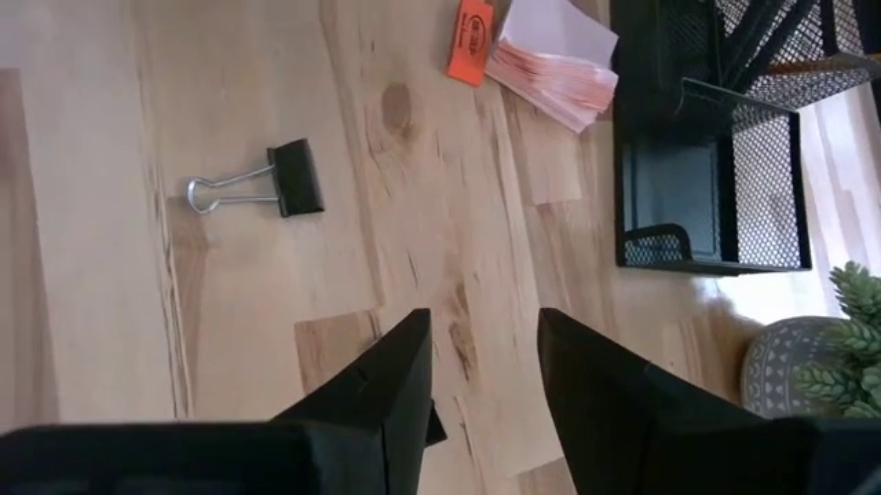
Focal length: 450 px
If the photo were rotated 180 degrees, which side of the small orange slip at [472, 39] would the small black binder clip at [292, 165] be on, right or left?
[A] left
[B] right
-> B
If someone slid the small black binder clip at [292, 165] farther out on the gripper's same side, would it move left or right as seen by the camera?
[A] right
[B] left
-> B
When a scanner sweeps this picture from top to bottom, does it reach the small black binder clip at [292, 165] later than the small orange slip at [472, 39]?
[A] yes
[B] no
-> A
